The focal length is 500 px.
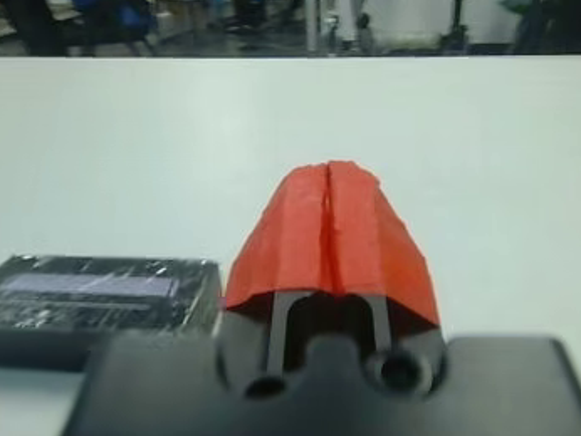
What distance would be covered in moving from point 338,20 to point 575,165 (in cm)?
268.5

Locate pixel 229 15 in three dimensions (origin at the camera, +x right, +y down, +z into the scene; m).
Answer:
(-0.432, -1.440, 3.612)

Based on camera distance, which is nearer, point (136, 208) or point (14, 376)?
point (14, 376)

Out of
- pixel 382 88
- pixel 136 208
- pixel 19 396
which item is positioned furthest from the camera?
pixel 382 88

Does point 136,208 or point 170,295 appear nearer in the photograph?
point 170,295

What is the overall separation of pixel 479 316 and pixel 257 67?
1.635 ft

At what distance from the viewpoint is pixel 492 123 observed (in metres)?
0.462

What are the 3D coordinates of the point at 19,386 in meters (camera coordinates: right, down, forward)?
(-0.119, 0.074, 0.227)

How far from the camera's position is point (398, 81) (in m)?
0.580

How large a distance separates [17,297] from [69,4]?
10.234 feet

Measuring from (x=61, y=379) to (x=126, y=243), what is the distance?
105mm

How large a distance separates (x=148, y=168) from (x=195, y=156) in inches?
1.56

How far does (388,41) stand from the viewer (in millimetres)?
3102

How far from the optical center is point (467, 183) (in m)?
0.364

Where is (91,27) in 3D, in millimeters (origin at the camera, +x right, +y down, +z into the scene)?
(-1062, -1022, 2766)

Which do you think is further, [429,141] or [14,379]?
[429,141]

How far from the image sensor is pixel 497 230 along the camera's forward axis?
310 mm

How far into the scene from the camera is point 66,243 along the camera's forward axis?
1.058 ft

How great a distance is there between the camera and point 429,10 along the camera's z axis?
9.804 ft

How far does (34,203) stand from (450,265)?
0.291 meters

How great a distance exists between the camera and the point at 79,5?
9.049 feet

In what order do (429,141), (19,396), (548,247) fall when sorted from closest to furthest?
(19,396) → (548,247) → (429,141)

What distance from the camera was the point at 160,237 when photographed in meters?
0.324
